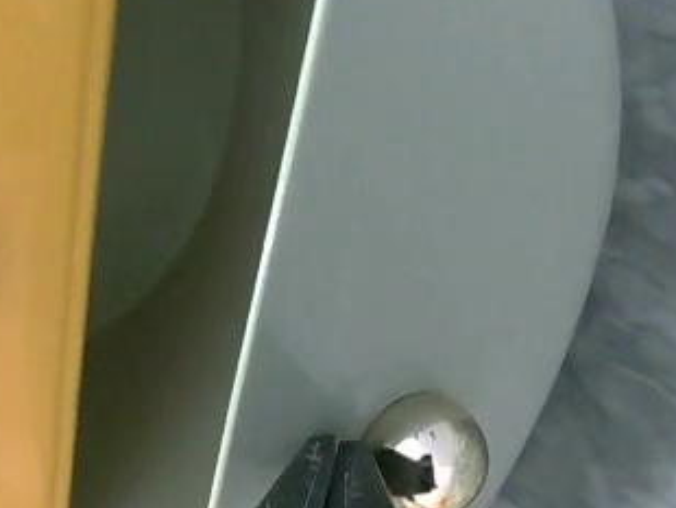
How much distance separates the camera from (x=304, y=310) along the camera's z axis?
131 millimetres

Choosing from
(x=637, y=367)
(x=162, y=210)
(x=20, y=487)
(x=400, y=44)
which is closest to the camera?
(x=400, y=44)

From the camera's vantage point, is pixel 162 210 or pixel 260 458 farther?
pixel 162 210

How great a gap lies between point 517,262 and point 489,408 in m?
0.03

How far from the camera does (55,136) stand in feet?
0.57

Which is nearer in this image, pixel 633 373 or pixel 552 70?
pixel 552 70

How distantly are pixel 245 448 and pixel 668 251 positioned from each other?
0.10 meters

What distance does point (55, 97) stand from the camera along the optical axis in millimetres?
169

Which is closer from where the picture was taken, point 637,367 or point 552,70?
point 552,70

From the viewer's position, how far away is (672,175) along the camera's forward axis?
174 mm

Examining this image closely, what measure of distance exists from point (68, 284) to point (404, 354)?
8.3 centimetres

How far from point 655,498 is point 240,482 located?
0.09 m

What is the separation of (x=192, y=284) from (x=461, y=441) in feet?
0.45

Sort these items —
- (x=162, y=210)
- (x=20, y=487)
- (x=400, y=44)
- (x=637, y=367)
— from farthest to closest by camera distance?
(x=162, y=210) > (x=20, y=487) > (x=637, y=367) > (x=400, y=44)

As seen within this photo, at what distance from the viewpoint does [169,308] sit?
25.9cm

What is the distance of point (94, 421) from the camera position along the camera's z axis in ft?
0.83

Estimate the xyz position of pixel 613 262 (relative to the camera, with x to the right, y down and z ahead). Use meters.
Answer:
(0.060, 0.002, 0.187)

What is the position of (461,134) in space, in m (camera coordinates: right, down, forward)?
(0.019, -0.018, 0.133)

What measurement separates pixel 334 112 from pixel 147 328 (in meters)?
0.16

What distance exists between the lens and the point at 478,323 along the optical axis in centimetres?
15.2

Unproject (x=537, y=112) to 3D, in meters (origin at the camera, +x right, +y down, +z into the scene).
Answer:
(0.032, -0.023, 0.140)

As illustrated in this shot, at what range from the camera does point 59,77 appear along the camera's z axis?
0.17m

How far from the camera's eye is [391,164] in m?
0.13
